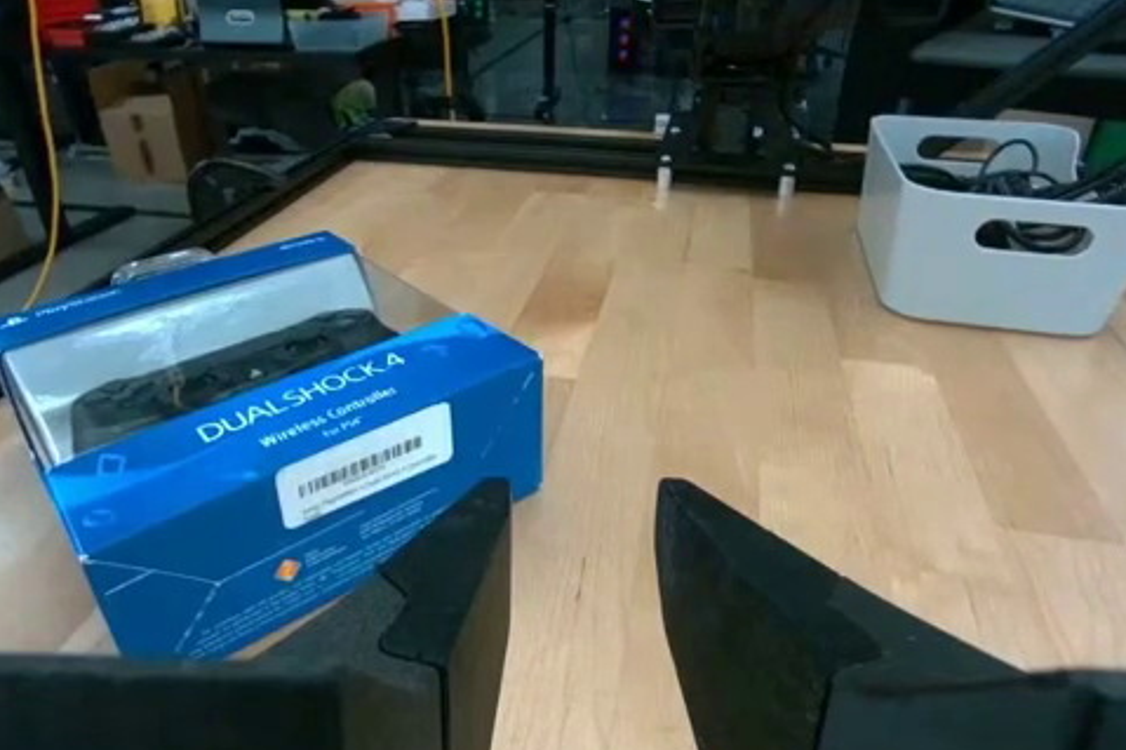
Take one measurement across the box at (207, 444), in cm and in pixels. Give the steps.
Real size ≈ 16.7 cm
Opposite edges: (58, 509), (485, 324)
Size in pixels = √((485 - 58)² + (509 - 324)²) = 465 px
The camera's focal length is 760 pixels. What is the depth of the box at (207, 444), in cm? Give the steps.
Distance = focal length × real size / size in pixels = 760 × 16.7 / 465 = 27.3 cm
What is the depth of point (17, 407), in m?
0.297
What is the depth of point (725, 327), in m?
0.462
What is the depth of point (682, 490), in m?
0.101
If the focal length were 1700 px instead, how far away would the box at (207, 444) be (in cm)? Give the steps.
Distance = focal length × real size / size in pixels = 1700 × 16.7 / 465 = 61.1 cm
